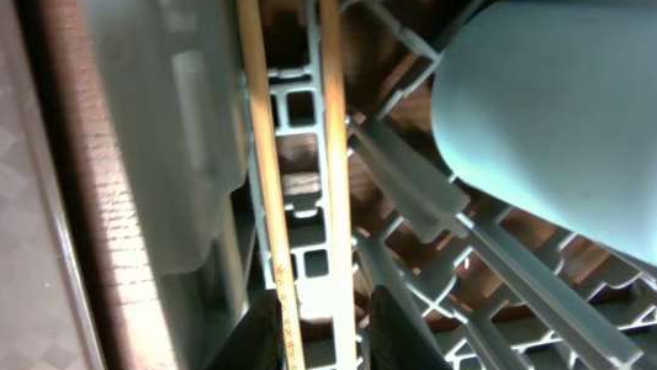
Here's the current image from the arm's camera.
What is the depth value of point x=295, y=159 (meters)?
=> 0.171 m.
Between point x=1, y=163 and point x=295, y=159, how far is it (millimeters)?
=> 114 mm.
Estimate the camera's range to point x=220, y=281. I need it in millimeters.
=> 99 mm.
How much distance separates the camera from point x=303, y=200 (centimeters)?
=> 16.4 cm.
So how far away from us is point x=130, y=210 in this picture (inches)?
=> 6.7 in.
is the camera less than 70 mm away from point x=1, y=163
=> No.
